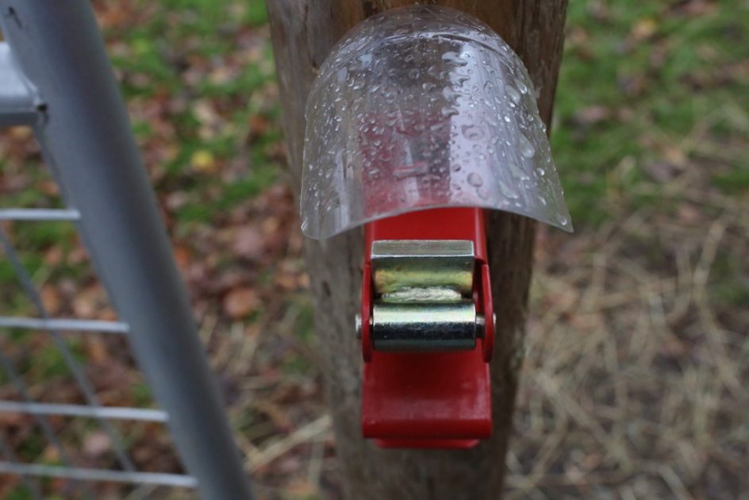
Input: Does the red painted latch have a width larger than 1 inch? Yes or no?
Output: Yes.
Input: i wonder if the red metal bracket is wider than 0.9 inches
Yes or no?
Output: Yes.
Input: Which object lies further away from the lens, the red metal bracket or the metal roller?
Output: The red metal bracket.
